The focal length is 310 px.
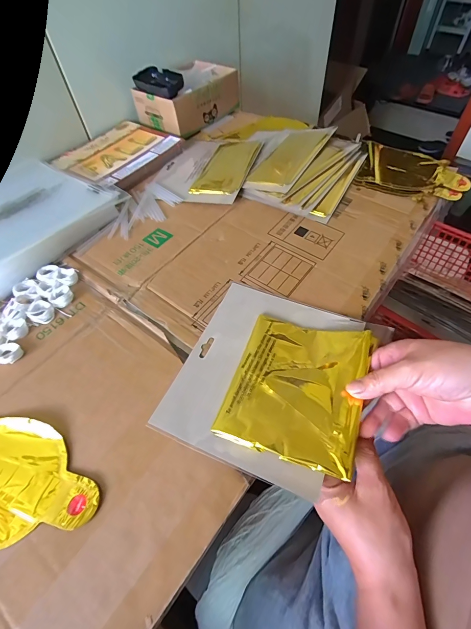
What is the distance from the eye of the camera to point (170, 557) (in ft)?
0.799

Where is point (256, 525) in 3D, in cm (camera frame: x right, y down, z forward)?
(2.7, 26.7, 39.5)

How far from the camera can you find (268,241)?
443 mm

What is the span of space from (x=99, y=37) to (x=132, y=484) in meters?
1.051

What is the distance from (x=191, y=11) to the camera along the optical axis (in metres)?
0.776

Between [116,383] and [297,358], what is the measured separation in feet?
0.625

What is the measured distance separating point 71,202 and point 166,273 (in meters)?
0.212

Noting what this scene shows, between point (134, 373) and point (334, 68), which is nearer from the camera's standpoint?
point (134, 373)

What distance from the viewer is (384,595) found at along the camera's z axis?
22.9 centimetres

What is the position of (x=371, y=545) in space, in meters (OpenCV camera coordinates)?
(0.104, 0.176, 0.238)

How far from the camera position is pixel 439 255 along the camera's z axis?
879mm

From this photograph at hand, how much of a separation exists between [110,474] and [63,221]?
0.354 metres

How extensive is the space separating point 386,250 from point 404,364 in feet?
0.714

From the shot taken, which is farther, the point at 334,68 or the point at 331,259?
the point at 334,68

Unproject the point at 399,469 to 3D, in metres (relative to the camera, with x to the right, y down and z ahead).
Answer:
(0.187, 0.176, 0.357)

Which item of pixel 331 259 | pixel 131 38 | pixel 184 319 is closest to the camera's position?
pixel 184 319

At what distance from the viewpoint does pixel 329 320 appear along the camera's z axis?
358mm

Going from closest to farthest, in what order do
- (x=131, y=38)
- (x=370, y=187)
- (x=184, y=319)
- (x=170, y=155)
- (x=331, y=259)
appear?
(x=184, y=319), (x=331, y=259), (x=370, y=187), (x=170, y=155), (x=131, y=38)

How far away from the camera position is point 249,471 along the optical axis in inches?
10.65

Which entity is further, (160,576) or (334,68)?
(334,68)

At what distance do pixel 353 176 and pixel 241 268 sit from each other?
0.892 feet

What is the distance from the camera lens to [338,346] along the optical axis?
32.3 centimetres

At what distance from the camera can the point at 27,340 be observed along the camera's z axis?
368mm
